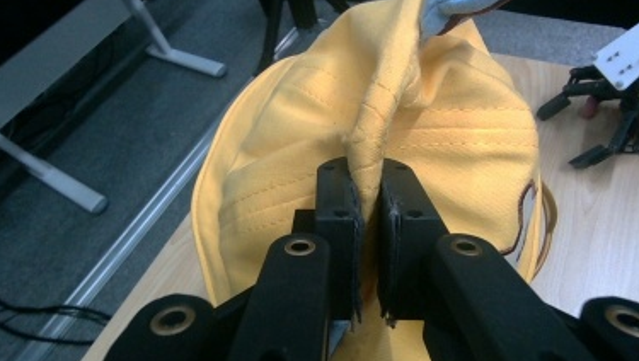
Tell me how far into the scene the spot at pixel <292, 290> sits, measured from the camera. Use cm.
Roughly 6.1 centimeters.

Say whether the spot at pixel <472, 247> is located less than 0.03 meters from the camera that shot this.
No.

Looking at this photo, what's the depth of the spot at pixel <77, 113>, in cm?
Roughly 171.6 centimeters.

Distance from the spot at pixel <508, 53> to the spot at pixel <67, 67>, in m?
Roughly 1.715 meters.

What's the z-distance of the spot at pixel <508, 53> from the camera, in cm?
Roughly 131.9 centimeters.

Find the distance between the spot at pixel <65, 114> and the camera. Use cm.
Roughly 172.2 centimeters.

